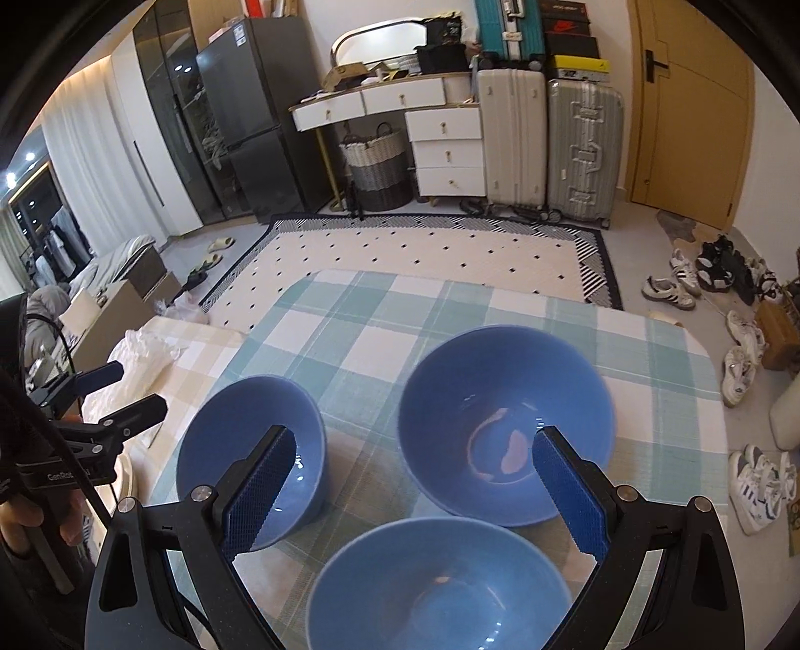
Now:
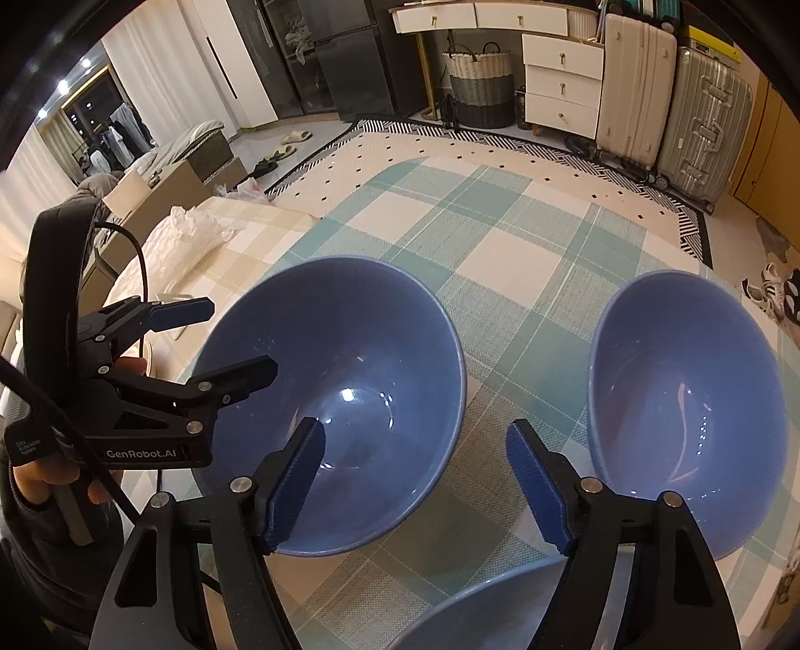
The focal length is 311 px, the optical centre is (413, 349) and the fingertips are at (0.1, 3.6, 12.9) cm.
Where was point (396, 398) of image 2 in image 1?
[306, 457]
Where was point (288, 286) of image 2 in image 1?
[228, 398]
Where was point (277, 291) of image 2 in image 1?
[222, 401]
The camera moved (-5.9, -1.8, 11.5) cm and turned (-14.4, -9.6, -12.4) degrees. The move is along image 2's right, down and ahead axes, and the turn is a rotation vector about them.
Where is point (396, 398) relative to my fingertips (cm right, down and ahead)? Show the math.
In image 1: (306, 457)
Lens distortion: too large to triangulate
Depth by eye ≈ 19.1 cm
Right of the camera = (x - centre x) * depth / focal length = (396 - 413) * 19.1 / 311 = -1.0 cm
Down from the camera = (y - centre y) * depth / focal length = (398 - 349) * 19.1 / 311 = 3.0 cm
Offset = (right, down, depth) - fingertips = (-1.0, 3.0, 19.1) - (0.1, 3.6, 12.9) = (-1.1, -0.6, 6.2) cm
Between the fingers? no
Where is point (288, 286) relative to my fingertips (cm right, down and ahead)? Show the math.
In image 1: (228, 398)
Lens distortion: too large to triangulate
Depth by eye ≈ 18.0 cm
Right of the camera ≈ -7.8 cm
Down from the camera ≈ -3.9 cm
Offset = (right, down, depth) - fingertips = (-7.8, -3.9, 18.0) - (0.1, 3.6, 12.9) = (-7.9, -7.5, 5.1) cm
Between the fingers? no
